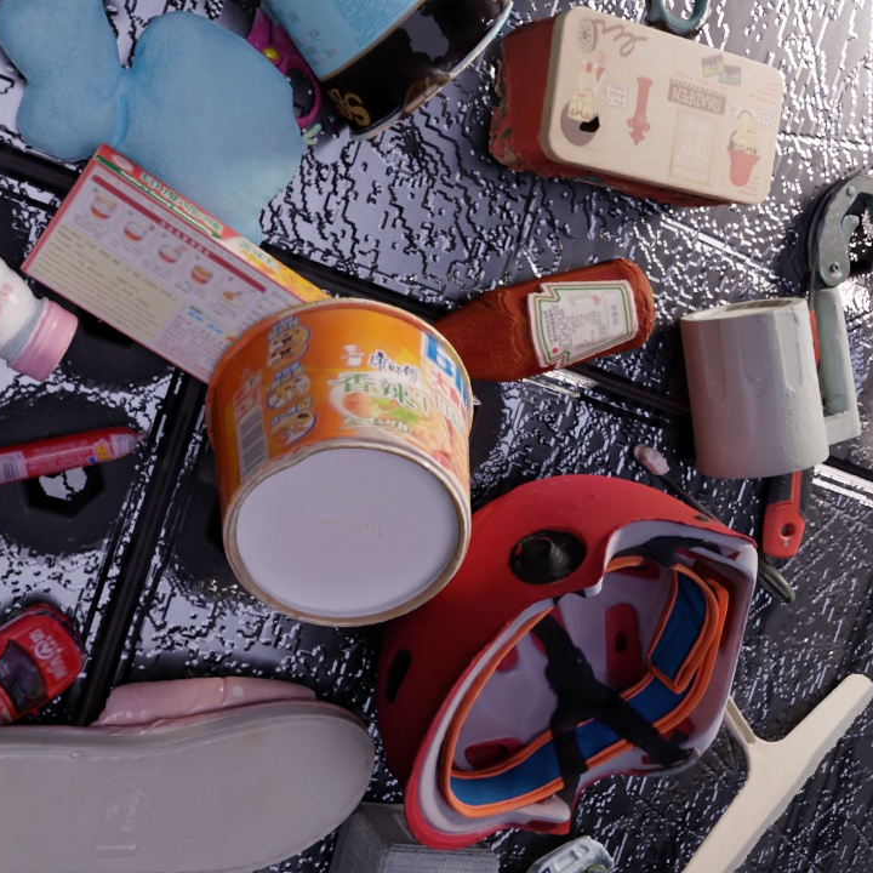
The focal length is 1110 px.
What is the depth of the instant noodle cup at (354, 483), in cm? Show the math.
Opposite edges: (338, 298), (338, 626)
Physical size ≈ 17.1 cm
Size in the image = 626 - 298 = 328 px
Distance = focal length · physical size / size in the image = 1110 · 17.1 / 328 = 57.9 cm
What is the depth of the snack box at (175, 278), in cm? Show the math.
Opposite edges: (100, 145), (329, 298)
Physical size ≈ 14.6 cm
Size in the image = √((329 - 100)² + (298 - 145)²) = 275 px
Distance = focal length · physical size / size in the image = 1110 · 14.6 / 275 = 58.9 cm
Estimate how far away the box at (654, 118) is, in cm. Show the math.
Opposite edges: (497, 78), (777, 139)
Physical size ≈ 17.3 cm
Size in the image = √((777 - 497)² + (139 - 78)²) = 287 px
Distance = focal length · physical size / size in the image = 1110 · 17.3 / 287 = 66.9 cm
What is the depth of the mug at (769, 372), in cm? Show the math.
Opposite edges: (756, 300), (784, 475)
Physical size ≈ 11.6 cm
Size in the image = √((784 - 756)² + (475 - 300)²) = 177 px
Distance = focal length · physical size / size in the image = 1110 · 11.6 / 177 = 72.7 cm
